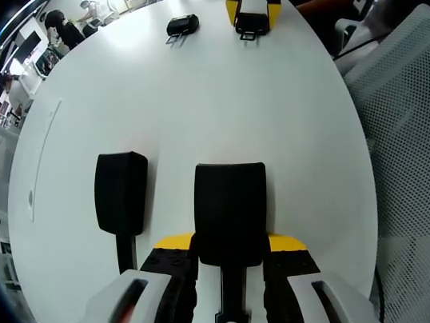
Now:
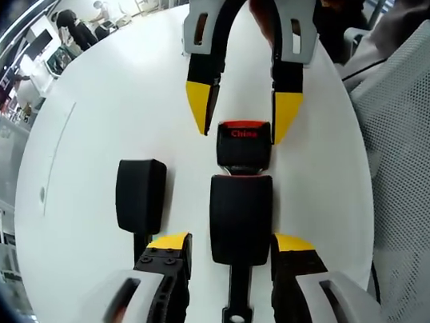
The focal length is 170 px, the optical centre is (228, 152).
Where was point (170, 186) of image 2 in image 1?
[152, 180]
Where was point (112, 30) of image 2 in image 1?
[100, 28]
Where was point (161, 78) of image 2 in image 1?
[144, 69]
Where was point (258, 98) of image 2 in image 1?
[246, 83]
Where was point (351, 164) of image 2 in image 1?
[350, 149]
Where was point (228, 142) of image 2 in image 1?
moved
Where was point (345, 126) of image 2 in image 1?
[341, 110]
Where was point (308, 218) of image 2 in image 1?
[307, 210]
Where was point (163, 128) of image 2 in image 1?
[145, 118]
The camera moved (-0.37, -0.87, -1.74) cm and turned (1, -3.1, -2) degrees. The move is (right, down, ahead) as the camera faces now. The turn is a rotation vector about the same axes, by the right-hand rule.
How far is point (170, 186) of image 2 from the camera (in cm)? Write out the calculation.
Same point in image 1: (152, 180)
Lens distortion: too large to triangulate
Depth: about 17.1 cm
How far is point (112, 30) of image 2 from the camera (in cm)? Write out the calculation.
Same point in image 1: (100, 28)
Lens distortion: too large to triangulate
Depth: about 170.7 cm
